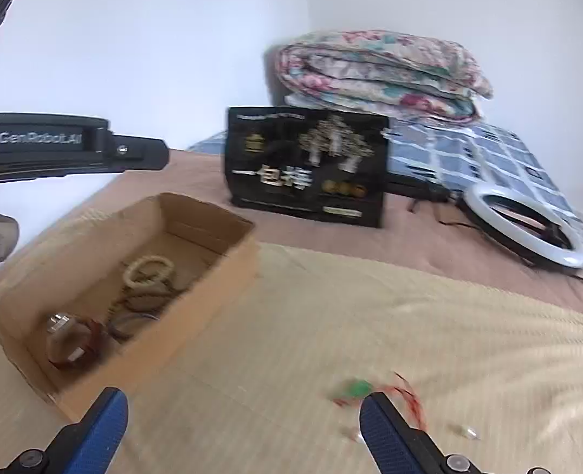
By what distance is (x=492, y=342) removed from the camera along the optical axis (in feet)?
0.94

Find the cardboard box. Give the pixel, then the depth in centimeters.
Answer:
[184,324], 26.9 centimeters

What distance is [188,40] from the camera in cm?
73.5

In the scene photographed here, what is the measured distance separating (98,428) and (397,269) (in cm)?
35.4

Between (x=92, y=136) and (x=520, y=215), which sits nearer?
(x=92, y=136)

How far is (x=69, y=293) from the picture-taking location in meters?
0.32

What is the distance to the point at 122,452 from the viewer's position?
192mm

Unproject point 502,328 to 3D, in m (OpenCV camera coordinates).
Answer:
(0.234, 0.084, 0.302)

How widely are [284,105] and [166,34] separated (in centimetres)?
73.3

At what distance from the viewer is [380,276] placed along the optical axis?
1.206 ft

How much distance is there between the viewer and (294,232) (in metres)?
0.45

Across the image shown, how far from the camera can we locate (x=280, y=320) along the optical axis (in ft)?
1.03

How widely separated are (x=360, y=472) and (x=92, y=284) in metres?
0.35

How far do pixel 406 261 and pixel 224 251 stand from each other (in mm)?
222

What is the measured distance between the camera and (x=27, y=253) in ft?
1.37

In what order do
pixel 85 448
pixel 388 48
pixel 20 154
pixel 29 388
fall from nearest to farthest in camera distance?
pixel 85 448, pixel 20 154, pixel 29 388, pixel 388 48

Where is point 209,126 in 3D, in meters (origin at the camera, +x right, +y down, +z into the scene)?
(-0.223, -0.325, 0.910)

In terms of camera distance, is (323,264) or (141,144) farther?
(323,264)
